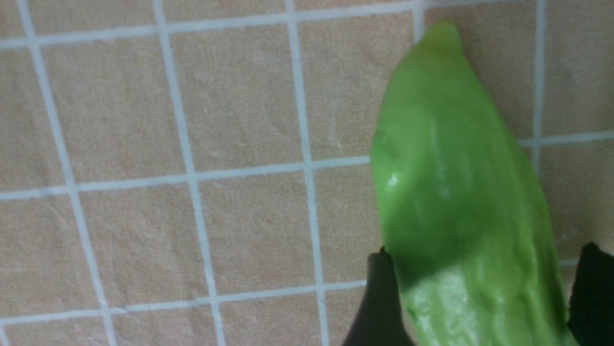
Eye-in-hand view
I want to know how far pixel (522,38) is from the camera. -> 14.6 cm
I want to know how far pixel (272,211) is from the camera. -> 15.5 cm
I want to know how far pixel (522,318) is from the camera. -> 11.6 cm
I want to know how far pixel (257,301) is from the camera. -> 16.4 cm
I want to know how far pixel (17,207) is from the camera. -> 14.7 cm
